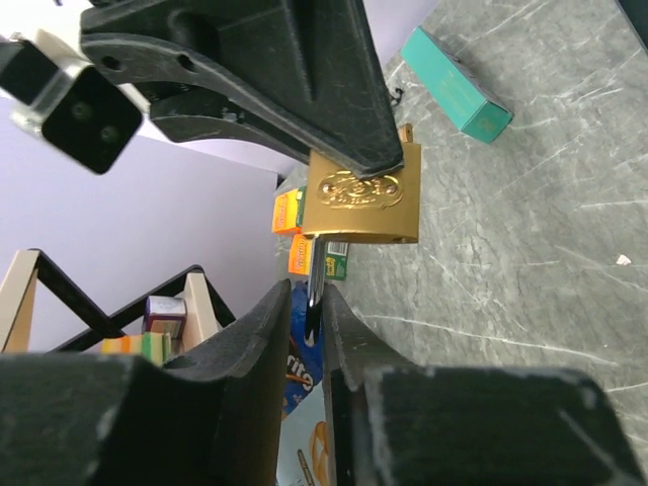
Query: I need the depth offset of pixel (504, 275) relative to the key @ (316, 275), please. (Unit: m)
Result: ~0.261 m.
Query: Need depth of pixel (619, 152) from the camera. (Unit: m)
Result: ~0.325 m.
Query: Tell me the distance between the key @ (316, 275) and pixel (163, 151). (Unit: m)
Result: ~0.796 m.
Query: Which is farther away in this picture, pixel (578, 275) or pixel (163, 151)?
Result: Pixel (163, 151).
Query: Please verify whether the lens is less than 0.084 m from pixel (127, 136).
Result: No.
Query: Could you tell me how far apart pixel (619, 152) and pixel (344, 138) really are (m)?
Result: ~0.315 m.
